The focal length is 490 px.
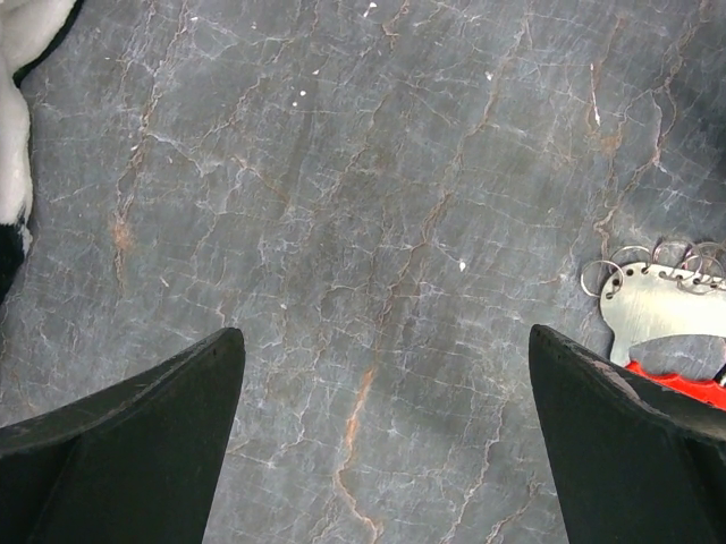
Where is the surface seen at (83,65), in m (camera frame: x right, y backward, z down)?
(-0.157, -0.284, -0.117)

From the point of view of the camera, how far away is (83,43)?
282 millimetres

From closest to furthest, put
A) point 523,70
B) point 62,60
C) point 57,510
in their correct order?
point 57,510 < point 523,70 < point 62,60

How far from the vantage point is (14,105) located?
0.28m

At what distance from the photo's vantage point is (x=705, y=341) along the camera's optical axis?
27.4cm

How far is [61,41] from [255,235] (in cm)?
15.2

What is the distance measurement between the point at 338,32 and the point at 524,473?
27.9 cm

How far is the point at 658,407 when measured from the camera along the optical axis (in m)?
0.08

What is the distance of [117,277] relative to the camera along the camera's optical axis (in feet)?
0.97

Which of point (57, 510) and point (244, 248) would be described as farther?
point (244, 248)

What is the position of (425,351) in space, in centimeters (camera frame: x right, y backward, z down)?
(3.7, -28.8, 4.7)

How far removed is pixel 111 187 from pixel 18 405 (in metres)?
0.15

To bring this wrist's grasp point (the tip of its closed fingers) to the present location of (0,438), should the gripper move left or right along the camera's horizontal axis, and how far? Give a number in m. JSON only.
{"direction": "left", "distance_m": 0.061}

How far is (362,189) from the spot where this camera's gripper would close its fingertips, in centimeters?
14.6

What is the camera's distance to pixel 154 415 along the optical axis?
0.313 ft

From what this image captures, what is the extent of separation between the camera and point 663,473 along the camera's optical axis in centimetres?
7.3

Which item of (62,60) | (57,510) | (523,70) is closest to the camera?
(57,510)

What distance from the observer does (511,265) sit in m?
0.28

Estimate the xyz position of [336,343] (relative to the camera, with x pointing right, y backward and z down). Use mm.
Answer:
(-15, -291, 43)

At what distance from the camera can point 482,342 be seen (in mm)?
284

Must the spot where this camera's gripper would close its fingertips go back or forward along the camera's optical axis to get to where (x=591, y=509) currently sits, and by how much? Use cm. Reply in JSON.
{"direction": "back", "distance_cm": 4.9}

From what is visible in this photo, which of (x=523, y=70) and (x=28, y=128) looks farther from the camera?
(x=28, y=128)

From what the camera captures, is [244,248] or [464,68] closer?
[464,68]

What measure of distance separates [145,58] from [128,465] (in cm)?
26.0

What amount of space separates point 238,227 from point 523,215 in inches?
6.43

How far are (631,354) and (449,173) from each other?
0.15 metres

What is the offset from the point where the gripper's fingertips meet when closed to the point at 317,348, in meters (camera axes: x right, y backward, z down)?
(-0.033, -0.144, 0.026)
